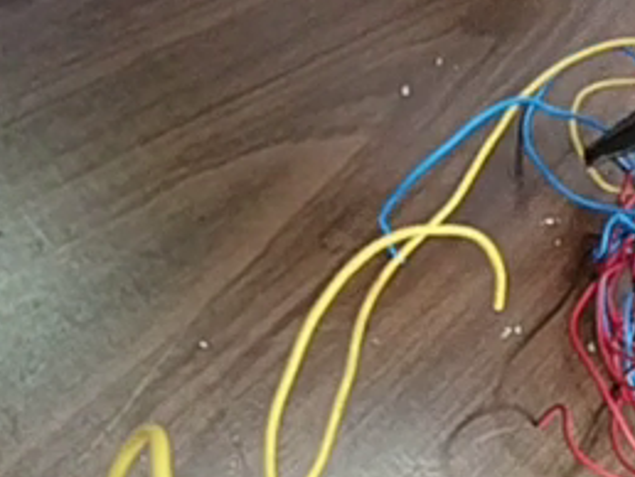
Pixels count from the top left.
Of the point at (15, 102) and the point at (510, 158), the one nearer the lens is the point at (15, 102).
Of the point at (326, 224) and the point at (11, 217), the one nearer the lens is the point at (11, 217).
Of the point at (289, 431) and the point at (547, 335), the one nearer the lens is the point at (289, 431).
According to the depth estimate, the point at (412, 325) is 26.4 centimeters from the camera.
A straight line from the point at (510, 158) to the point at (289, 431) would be 13.5 centimeters long.
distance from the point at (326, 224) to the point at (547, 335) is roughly 9.8 centimeters
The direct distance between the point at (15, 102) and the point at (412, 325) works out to 14.0 centimeters.
